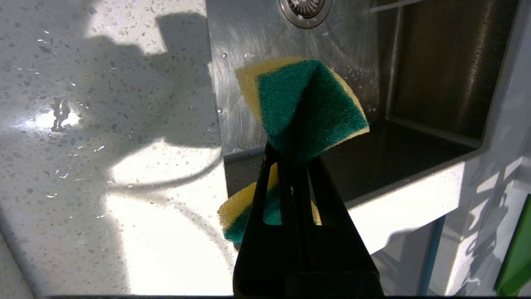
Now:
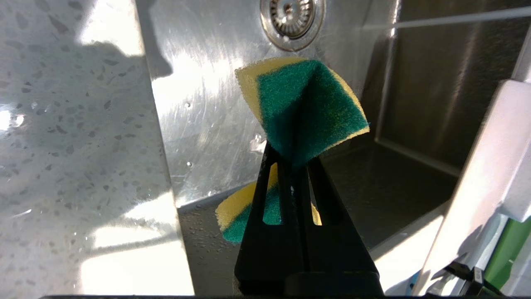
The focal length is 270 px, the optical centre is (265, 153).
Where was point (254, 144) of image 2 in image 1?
hidden
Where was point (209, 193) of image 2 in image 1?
[233, 150]
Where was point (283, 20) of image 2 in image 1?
[298, 2]
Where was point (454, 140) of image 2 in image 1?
[459, 108]
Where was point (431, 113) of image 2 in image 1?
[437, 86]
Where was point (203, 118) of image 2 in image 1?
[230, 81]
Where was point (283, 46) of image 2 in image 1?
[298, 23]
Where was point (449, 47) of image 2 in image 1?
[449, 22]
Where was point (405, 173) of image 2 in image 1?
[413, 141]
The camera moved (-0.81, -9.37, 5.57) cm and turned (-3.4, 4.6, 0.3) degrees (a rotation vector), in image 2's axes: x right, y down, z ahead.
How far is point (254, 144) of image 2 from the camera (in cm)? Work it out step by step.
Same point in image 1: hidden, so can't triangulate
Depth by eye: about 43.1 cm
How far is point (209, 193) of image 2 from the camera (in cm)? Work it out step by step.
Same point in image 1: (233, 150)
Lens distortion: small
Without the rotation = (233, 150) rotated by (3.4, -4.6, -0.3) degrees = (211, 134)
Shift in y = 134 - 193 = -59 px
Pixels from centre = 134 - 153 = -19 px
Depth = (focal length * move down - pixels from centre * move ahead) / shift = (270 * (-9.37) - (-19) * 5.57) / (-59) = (-2529.9 - (-105.83)) / (-59) = -2424.07 / (-59) = 41.1 cm
